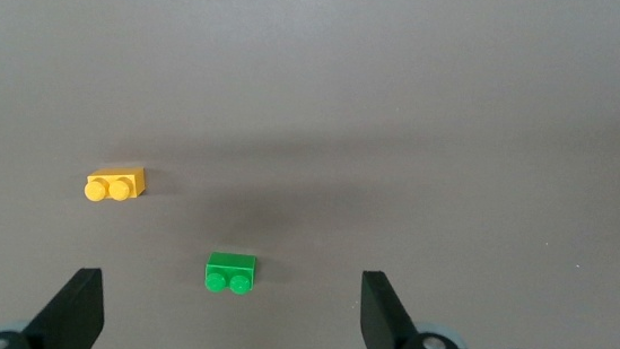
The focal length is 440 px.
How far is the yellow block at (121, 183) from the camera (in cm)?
54.8
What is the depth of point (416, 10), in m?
0.549
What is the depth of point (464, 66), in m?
0.556
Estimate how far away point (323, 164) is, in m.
0.582
